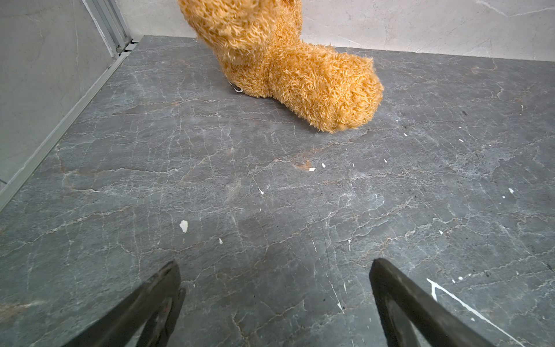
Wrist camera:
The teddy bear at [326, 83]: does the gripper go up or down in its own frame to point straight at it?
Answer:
Up
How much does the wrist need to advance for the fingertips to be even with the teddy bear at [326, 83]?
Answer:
4.7 inches
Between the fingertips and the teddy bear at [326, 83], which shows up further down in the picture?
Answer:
The fingertips
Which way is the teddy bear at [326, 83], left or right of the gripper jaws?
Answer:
Right
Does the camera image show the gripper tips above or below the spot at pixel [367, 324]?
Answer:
Above
